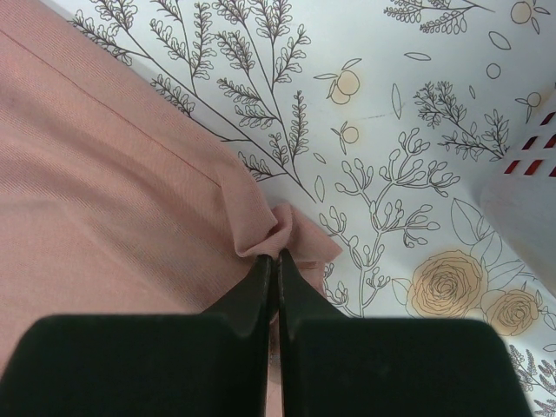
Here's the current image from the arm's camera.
- Could you work out the distance between the surface at column 369, row 95 and the surface at column 267, row 215 in inches? Digits only.
= 2.5
- How far from the surface at column 61, row 107 is the surface at column 321, row 128 in inches? Digits only.
= 4.0
- Estimate the camera's range to the surface at column 145, row 244. Give it in inches. Digits only.
= 5.6
